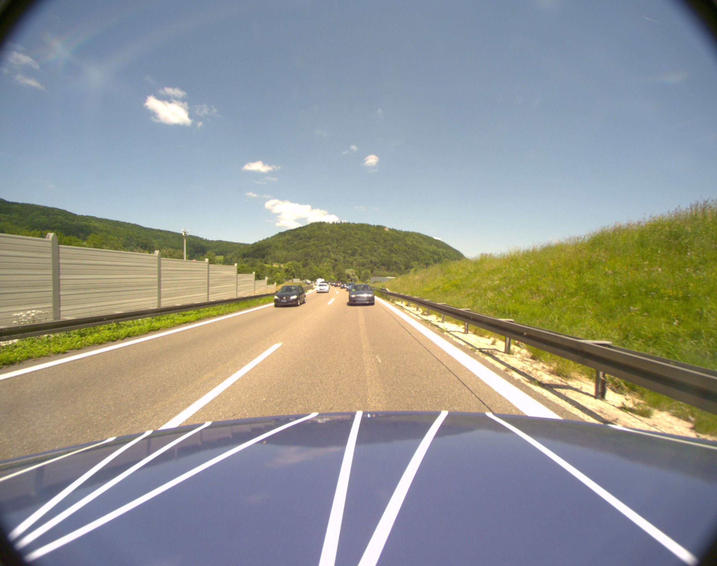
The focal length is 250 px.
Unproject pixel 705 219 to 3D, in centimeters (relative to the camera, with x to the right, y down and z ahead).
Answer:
(1130, -218, 824)

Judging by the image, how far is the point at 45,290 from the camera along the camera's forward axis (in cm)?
757

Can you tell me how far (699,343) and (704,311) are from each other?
1.09 meters

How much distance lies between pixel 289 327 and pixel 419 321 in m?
5.12

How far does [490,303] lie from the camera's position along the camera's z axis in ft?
36.7

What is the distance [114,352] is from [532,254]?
19.0 metres

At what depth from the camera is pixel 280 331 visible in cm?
888

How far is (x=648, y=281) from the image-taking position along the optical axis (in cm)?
653

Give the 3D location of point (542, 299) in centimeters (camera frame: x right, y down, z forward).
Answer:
(693, 52, 959)

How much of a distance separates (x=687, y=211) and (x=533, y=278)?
197 inches

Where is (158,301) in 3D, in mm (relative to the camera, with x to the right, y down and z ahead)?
(-9477, 726, 11868)

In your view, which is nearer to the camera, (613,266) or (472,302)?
(613,266)

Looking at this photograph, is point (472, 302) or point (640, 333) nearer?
point (640, 333)

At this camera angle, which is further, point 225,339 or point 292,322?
point 292,322

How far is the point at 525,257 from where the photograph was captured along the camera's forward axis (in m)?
15.7

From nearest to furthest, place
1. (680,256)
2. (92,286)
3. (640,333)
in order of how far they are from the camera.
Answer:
1. (640,333)
2. (680,256)
3. (92,286)

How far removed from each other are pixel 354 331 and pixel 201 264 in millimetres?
11650

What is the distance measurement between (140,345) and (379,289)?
2295cm

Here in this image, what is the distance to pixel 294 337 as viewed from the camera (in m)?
7.83

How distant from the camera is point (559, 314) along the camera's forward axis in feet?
25.4

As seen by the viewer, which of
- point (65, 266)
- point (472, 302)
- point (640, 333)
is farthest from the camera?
point (472, 302)

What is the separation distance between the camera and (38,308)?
7.41 m

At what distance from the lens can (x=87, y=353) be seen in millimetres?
6368
